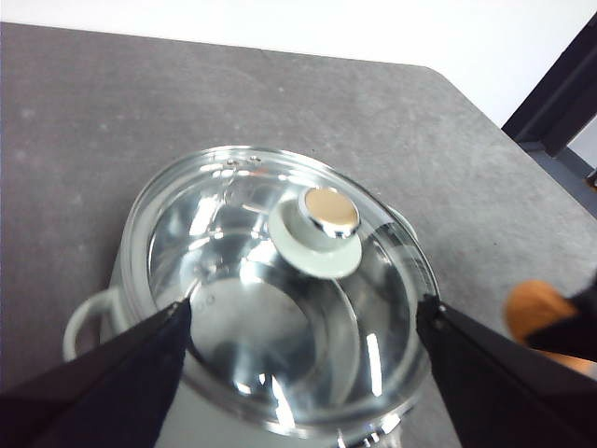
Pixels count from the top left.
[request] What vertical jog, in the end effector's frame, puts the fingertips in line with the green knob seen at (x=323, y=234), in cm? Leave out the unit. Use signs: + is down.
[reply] 2.7
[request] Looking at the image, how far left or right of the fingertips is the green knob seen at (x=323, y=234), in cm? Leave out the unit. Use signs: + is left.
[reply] -1.1
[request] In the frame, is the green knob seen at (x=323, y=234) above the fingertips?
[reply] yes
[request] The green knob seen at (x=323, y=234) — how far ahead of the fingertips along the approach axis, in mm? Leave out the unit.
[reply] 131
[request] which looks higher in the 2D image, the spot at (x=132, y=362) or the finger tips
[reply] the finger tips
